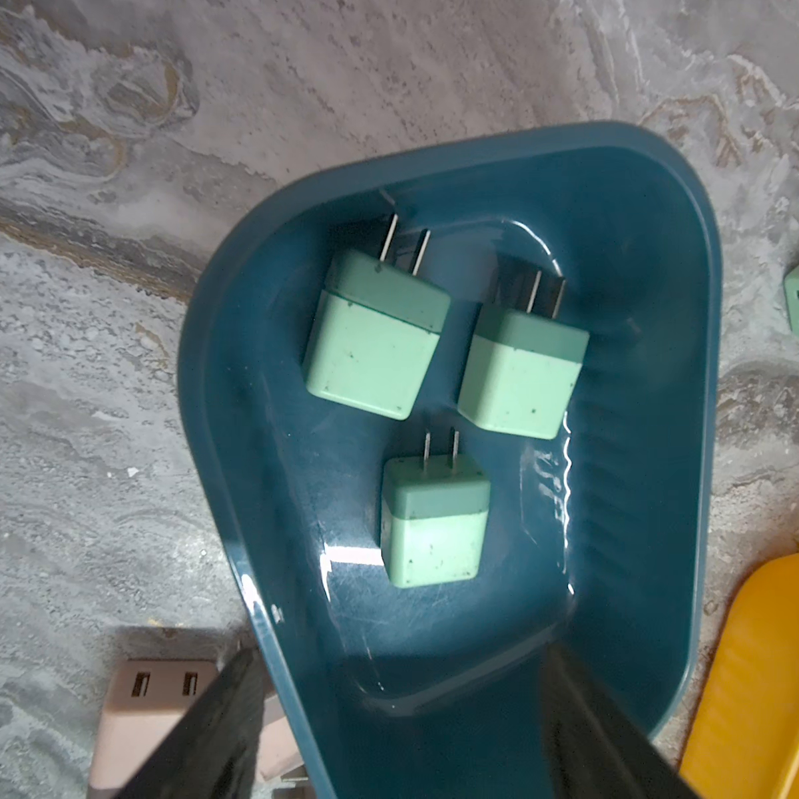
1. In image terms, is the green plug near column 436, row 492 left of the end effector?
No
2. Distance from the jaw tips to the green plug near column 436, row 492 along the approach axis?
Around 7.9 cm
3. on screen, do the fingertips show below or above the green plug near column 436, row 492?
Below
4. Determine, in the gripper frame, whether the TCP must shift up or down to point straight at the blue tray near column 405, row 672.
Down
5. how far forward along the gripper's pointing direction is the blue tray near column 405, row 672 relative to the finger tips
Around 7.7 cm
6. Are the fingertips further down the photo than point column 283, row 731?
No
